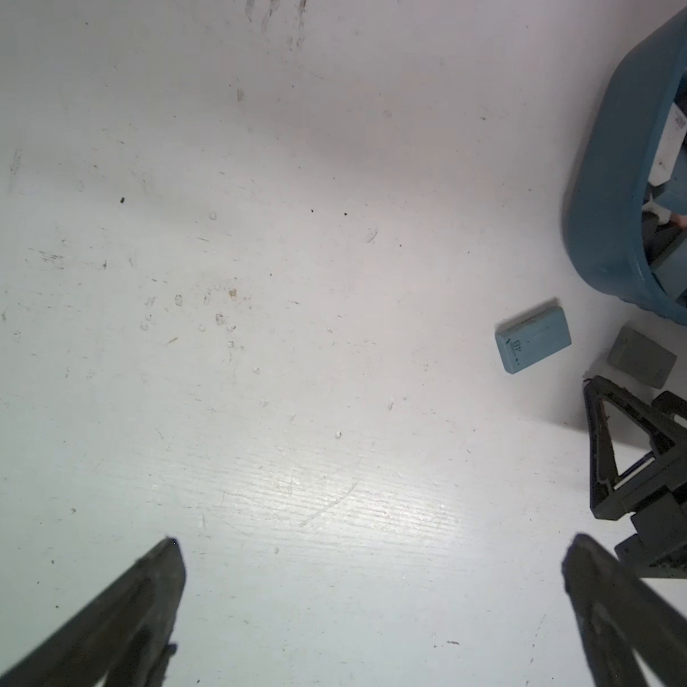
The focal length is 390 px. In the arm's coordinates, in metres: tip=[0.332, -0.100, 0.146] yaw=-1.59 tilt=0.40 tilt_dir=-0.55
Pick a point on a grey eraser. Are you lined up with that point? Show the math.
Grey eraser: at (637, 356)
Going straight down, the gripper lands at: (330, 399)
Gap right in the image ~ 0.206 m
Gap up in the image ~ 0.017 m
Image right, in the arm's axes = (cos(yaw), sin(yaw)) = (cos(-1.59), sin(-1.59)) = (-0.019, -1.000)
Image up, in the arm's axes = (-sin(yaw), cos(yaw)) = (1.000, -0.019)
Move = gap right * image right + gap up * image up = 0.206 * (-0.019, -1.000) + 0.017 * (1.000, -0.019) = (0.013, -0.206) m
New position = tip + move = (0.332, -0.100) + (0.013, -0.206) = (0.345, -0.306) m
Length of the move = sqrt(0.013**2 + (-0.206)**2) = 0.206 m
Lined up (within 0.02 m)? 0.206 >= 0.02, so no
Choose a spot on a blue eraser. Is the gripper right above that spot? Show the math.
Blue eraser: at (538, 337)
Going straight down, the gripper lands at: (330, 399)
Gap right in the image ~ 0.128 m
Gap up in the image ~ 0.031 m
Image right, in the arm's axes = (cos(yaw), sin(yaw)) = (cos(-1.59), sin(-1.59)) = (-0.019, -1.000)
Image up, in the arm's axes = (-sin(yaw), cos(yaw)) = (1.000, -0.019)
Move = gap right * image right + gap up * image up = 0.128 * (-0.019, -1.000) + 0.031 * (1.000, -0.019) = (0.029, -0.129) m
New position = tip + move = (0.332, -0.100) + (0.029, -0.129) = (0.361, -0.229) m
Length of the move = sqrt(0.029**2 + (-0.129)**2) = 0.132 m
Lined up (within 0.02 m)? 0.132 >= 0.02, so no
